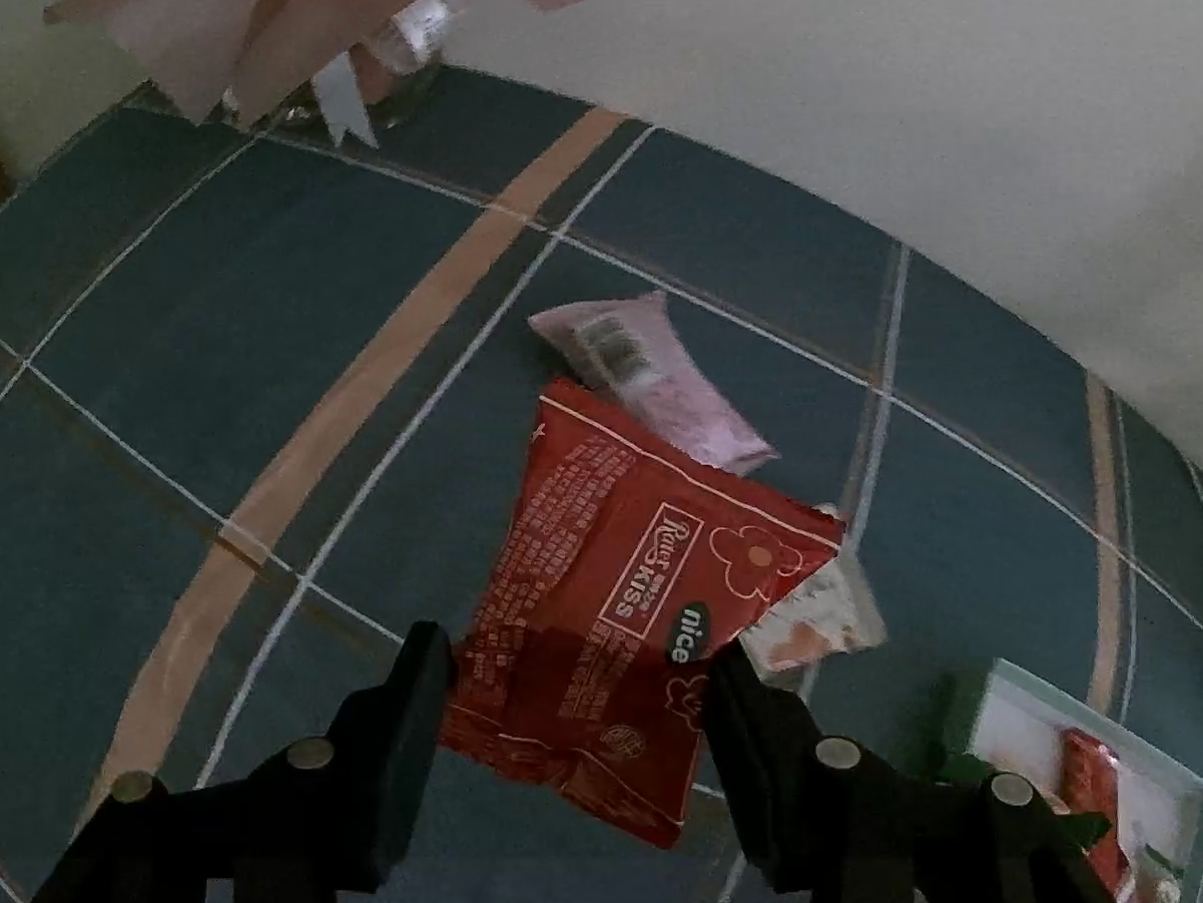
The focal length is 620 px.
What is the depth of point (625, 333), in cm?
25.0
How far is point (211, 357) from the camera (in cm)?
25.9
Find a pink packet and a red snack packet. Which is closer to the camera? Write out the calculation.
Pink packet: pixel (621, 345), depth ≈ 24.8 cm
Red snack packet: pixel (638, 558), depth ≈ 10.7 cm
Comparison: 10.7 < 24.8
Closer to the camera: red snack packet
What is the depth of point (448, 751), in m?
0.203
